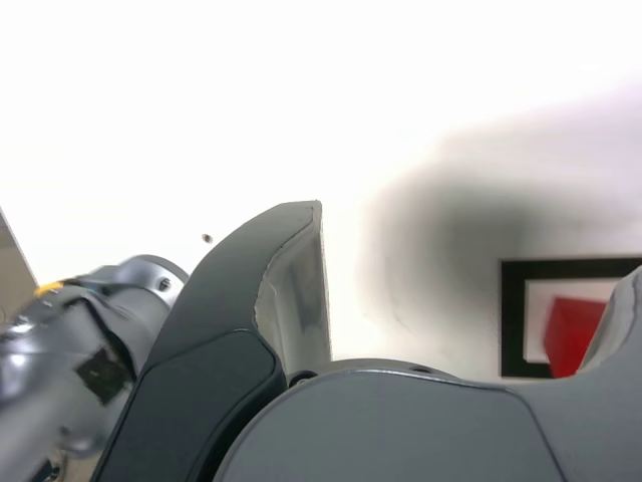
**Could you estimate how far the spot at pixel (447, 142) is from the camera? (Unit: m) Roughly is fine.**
0.25 m

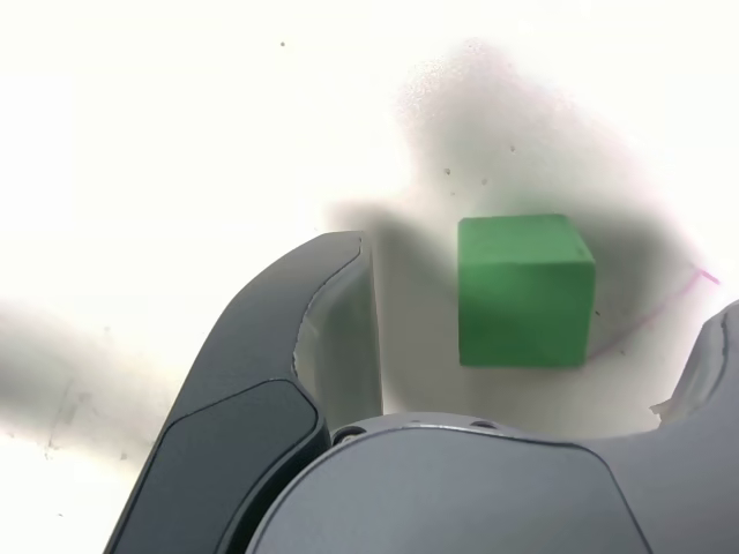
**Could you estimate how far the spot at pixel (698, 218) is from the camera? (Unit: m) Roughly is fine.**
0.16 m

